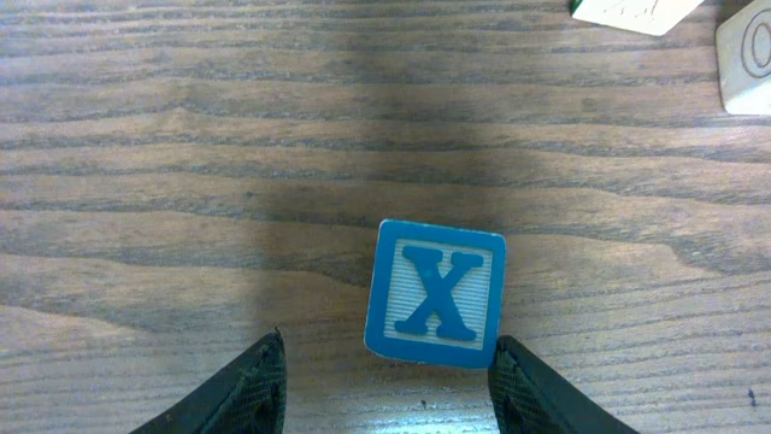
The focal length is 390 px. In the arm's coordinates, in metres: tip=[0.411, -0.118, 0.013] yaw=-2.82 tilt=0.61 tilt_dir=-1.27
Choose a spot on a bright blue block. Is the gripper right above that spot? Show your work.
Bright blue block: at (436, 293)
Spot straight below the gripper: (385, 356)
Error right in the image ≈ 0.011 m
Error up in the image ≈ 0.015 m
Image right, in the arm's axes = (cos(yaw), sin(yaw)) = (cos(-2.82), sin(-2.82)) = (-0.949, -0.316)
Image up, in the arm's axes = (-sin(yaw), cos(yaw)) = (0.316, -0.949)
Move = error right × image right + error up × image up = 0.011 × (-0.949, -0.316) + 0.015 × (0.316, -0.949) = (-0.006, -0.018) m
Goal = tip + move = (0.411, -0.118) + (-0.006, -0.018) = (0.405, -0.136) m
Length of the move = √((-0.006)² + (-0.018)²) = 0.019 m
Lined up (within 0.02 m)? 0.019 < 0.02, so yes
